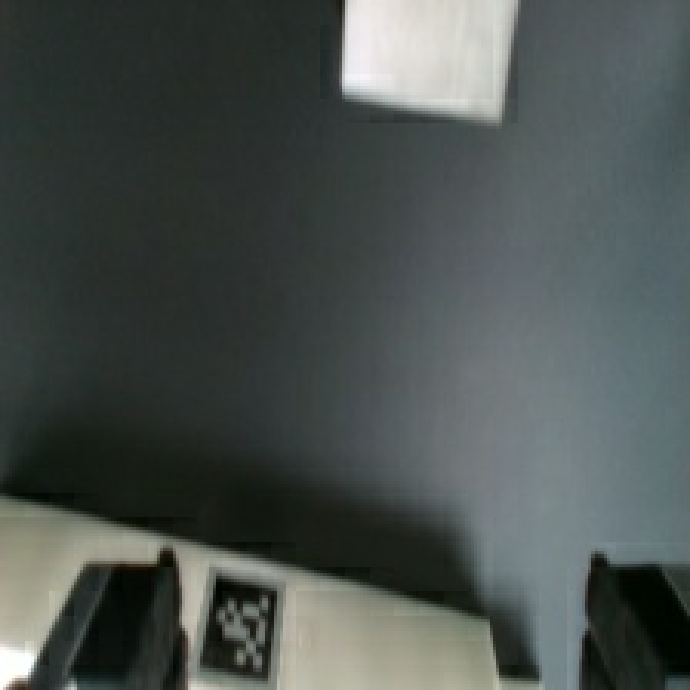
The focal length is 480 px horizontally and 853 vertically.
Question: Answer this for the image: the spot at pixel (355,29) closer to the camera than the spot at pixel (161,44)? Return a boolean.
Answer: True

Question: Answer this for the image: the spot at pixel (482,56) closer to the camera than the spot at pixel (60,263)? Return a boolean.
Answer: True

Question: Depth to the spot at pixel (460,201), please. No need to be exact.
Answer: Around 0.13 metres.

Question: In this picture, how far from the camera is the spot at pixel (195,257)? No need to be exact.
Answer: Maybe 0.13 metres.

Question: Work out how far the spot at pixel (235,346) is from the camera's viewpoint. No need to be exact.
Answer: Looks like 0.14 metres.

